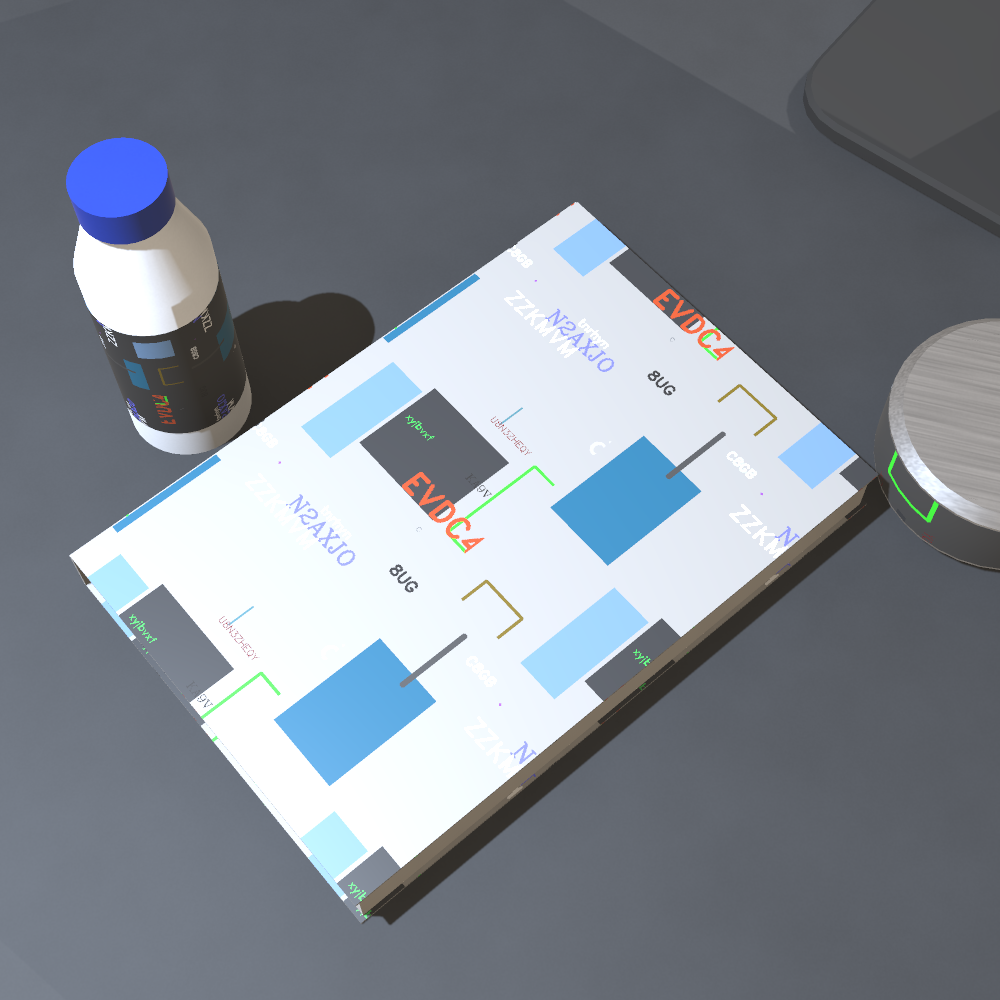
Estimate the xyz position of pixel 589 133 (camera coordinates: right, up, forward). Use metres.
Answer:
(0.036, 0.146, 0.661)

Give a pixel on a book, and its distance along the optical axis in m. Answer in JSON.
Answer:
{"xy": [470, 549], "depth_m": 0.550}

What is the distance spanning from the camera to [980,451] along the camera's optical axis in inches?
21.68

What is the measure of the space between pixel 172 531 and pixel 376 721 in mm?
97

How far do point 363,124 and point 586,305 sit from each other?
0.136 m

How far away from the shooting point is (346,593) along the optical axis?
543 millimetres

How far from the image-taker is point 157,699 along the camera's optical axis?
0.549 m

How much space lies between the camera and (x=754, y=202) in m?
0.644

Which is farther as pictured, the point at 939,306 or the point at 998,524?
the point at 939,306

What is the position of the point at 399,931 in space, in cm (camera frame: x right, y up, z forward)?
(-3.1, -13.3, 51.2)

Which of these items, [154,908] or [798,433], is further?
[798,433]

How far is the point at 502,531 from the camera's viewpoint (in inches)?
21.77

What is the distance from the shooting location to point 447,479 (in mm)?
562

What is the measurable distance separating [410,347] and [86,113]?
0.187 m

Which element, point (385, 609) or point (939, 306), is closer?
point (385, 609)

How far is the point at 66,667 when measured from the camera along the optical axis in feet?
1.821

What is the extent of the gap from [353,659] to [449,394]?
0.104m

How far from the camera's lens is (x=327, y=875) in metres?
0.520
